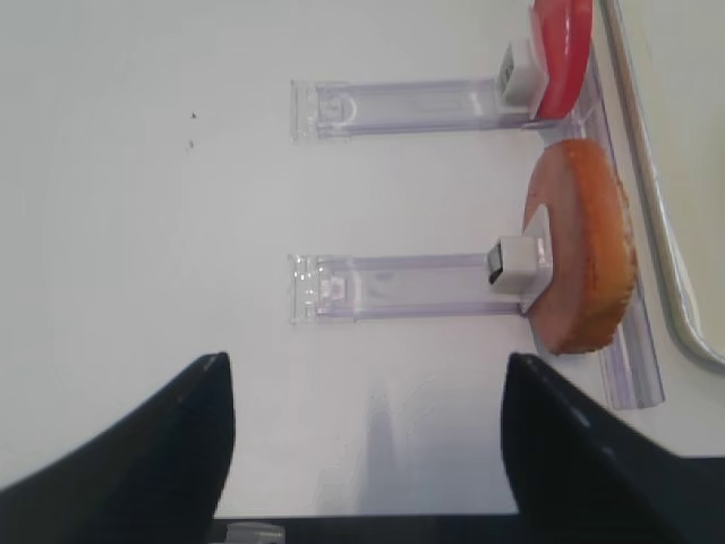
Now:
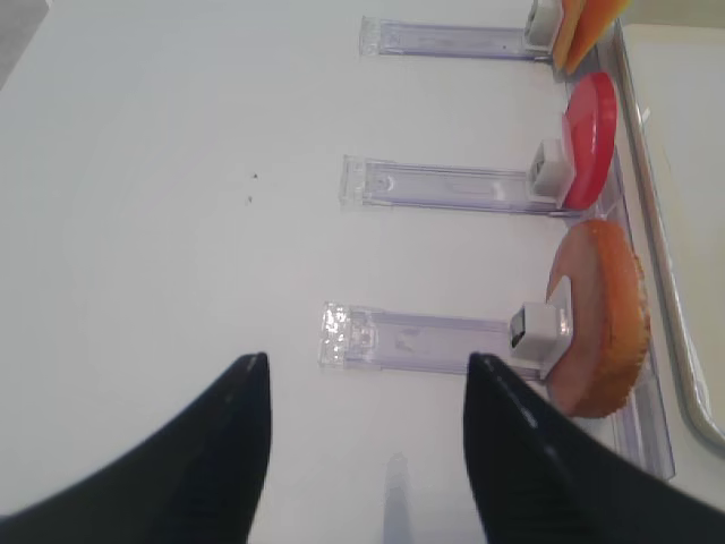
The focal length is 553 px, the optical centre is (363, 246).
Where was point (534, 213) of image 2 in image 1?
[506, 127]
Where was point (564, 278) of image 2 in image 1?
[541, 206]
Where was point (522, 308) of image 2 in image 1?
[499, 243]
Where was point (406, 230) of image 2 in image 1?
[367, 162]
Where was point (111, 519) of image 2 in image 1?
on the gripper
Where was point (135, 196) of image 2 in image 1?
[61, 155]
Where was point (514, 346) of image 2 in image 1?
[492, 282]
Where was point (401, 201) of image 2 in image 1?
[359, 129]
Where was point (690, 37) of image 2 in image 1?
out of view
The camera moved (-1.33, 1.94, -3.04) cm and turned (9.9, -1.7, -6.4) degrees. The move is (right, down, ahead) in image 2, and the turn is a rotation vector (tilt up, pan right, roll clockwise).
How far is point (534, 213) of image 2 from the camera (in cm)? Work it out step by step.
Same point in image 1: (506, 127)
Lens distortion: small
Corrected for the turn = (506, 127) rotated by (-9.9, 1.7, 6.4) degrees = (528, 241)
Disparity in y = 241 - 213 = 28 px
Pixels from centre = 241 - 246 = -5 px
Depth = (focal length * move down - pixels from centre * move ahead) / disparity = (553 * 1.94 - (-5) * (-3.04)) / 28 = (1072.82 - 15.2) / 28 = 1057.62 / 28 = 37.8 cm
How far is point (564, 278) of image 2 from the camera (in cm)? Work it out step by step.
Same point in image 1: (541, 206)
Lens distortion: small
Corrected for the turn = (541, 206) rotated by (-9.9, 1.7, 6.4) degrees = (558, 323)
Disparity in y = 323 - 278 = 45 px
Pixels from centre = 323 - 246 = 77 px
Depth = (focal length * move down - pixels from centre * move ahead) / disparity = (553 * 1.94 - 77 * (-3.04)) / 45 = (1072.82 - (-234.08)) / 45 = 1306.9 / 45 = 29.0 cm
